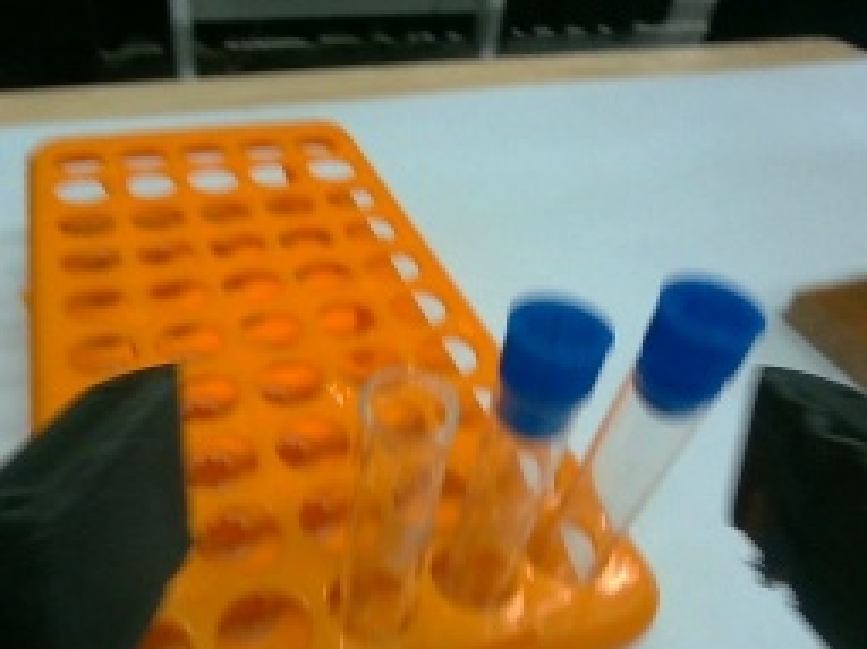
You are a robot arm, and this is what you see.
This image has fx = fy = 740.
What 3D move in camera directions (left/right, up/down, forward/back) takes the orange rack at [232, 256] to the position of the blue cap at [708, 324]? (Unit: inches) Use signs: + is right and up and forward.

3.9, -1.3, -4.9

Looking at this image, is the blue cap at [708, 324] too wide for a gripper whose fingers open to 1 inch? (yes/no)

No.

